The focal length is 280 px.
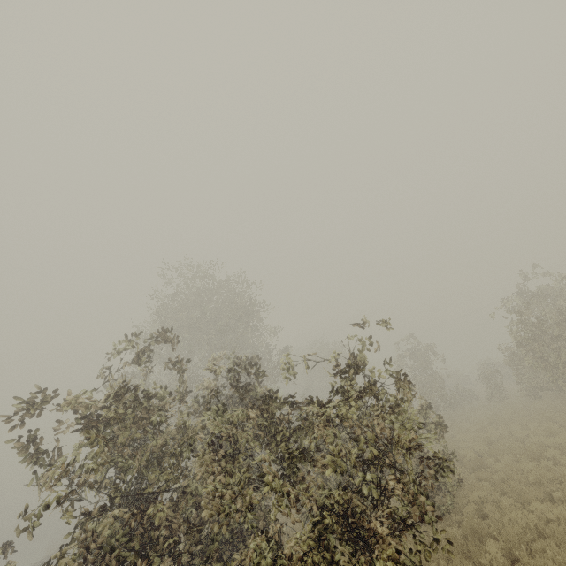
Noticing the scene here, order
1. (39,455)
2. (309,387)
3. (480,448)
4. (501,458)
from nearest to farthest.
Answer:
1. (39,455)
2. (501,458)
3. (480,448)
4. (309,387)

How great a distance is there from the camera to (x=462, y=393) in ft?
86.5

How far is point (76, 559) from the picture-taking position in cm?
478

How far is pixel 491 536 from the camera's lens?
7617 millimetres

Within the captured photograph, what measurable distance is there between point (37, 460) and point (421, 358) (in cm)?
2637

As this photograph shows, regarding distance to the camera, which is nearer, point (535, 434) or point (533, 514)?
point (533, 514)

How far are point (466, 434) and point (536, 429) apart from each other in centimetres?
581

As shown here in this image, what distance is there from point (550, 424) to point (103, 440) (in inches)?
708

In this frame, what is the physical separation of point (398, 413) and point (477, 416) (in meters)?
20.9

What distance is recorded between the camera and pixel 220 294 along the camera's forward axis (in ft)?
68.5

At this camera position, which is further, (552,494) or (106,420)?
(552,494)

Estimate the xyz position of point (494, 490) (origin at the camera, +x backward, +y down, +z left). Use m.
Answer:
(-9.62, 7.05, -7.20)

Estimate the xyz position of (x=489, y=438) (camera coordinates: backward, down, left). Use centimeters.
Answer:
(-1440, 790, -1051)

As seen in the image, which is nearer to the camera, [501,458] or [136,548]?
[136,548]

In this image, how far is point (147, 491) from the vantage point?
6383mm

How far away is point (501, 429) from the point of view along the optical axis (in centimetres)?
1587

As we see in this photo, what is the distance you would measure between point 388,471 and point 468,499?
261cm

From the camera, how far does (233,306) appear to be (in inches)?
835

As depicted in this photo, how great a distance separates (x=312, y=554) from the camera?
453 cm

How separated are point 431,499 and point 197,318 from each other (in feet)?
50.8

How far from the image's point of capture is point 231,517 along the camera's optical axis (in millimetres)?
4355

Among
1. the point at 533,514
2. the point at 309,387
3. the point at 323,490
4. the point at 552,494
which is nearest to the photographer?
the point at 323,490
